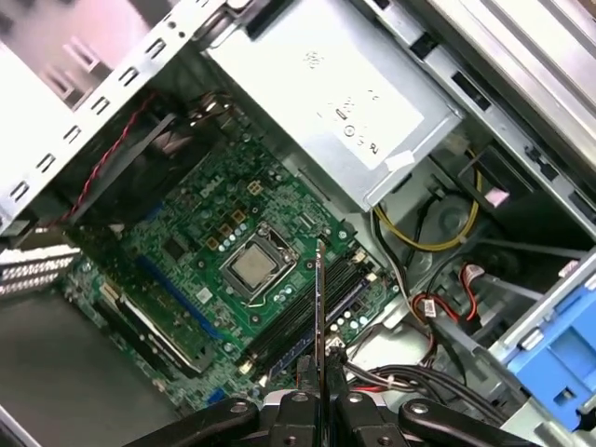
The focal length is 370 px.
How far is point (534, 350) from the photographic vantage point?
20.3cm

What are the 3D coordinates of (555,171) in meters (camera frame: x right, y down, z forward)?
(0.142, -0.031, 0.200)

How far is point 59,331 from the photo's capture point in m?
0.33

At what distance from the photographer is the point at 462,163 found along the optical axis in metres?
0.32

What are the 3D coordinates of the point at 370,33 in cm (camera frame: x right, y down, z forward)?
(4.2, -11.1, 20.9)

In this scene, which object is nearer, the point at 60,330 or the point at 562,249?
the point at 562,249

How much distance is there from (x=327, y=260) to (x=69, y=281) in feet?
0.84

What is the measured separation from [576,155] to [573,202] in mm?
26

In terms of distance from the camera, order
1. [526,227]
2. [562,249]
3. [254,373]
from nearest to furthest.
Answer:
[562,249] → [526,227] → [254,373]

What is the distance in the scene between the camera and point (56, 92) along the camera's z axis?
13.72 inches

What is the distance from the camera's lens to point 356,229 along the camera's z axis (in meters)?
0.36

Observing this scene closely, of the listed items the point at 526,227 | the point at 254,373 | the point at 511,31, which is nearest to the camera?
the point at 511,31

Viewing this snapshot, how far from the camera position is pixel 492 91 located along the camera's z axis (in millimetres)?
199

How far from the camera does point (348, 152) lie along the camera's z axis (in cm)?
21.3

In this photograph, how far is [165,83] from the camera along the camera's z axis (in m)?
0.23

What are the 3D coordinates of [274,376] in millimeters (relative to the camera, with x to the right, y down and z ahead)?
(-21, 140, 349)

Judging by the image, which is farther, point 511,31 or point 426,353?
point 426,353

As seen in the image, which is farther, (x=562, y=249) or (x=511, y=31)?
(x=562, y=249)

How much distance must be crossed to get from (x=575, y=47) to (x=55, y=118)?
1.406 ft

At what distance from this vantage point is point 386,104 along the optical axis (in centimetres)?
21.1

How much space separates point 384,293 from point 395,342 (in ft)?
0.19

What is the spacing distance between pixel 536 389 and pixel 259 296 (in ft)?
0.76

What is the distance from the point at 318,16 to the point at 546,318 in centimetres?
21.7
